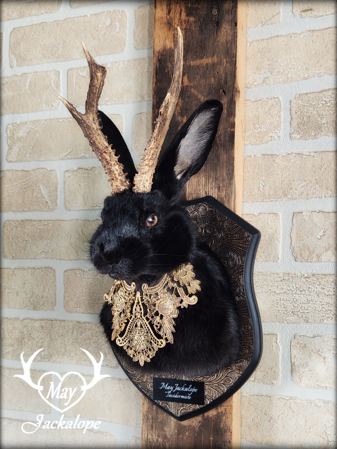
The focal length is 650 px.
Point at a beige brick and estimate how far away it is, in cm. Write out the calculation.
Pixel: (68, 38)
Opposite edges: (9, 49), (125, 27)
Size in the image = √((125 - 9)² + (49 - 27)²) = 118 px
True size ≈ 15.3 cm
Depth = focal length × true size / size in the image = 650 × 15.3 / 118 = 84.3 cm
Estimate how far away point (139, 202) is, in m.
0.632
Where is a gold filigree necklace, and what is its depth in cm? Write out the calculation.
Pixel: (156, 313)
Opposite edges: (117, 344), (192, 269)
Size in the image = √((192 - 117)² + (344 - 269)²) = 106 px
True size ≈ 10.8 cm
Depth = focal length × true size / size in the image = 650 × 10.8 / 106 = 66.2 cm
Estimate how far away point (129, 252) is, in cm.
61.2
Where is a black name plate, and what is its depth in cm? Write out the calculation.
Pixel: (179, 391)
Opposite edges: (153, 387), (204, 394)
Size in the image = √((204 - 153)² + (394 - 387)²) = 51 px
True size ≈ 5.5 cm
Depth = focal length × true size / size in the image = 650 × 5.5 / 51 = 70.1 cm
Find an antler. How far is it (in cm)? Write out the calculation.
Pixel: (161, 126)
Opposite edges: (140, 191), (178, 26)
Size in the image = √((178 - 140)² + (191 - 26)²) = 169 px
True size ≈ 16.5 cm
Depth = focal length × true size / size in the image = 650 × 16.5 / 169 = 63.5 cm
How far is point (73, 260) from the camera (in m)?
0.813
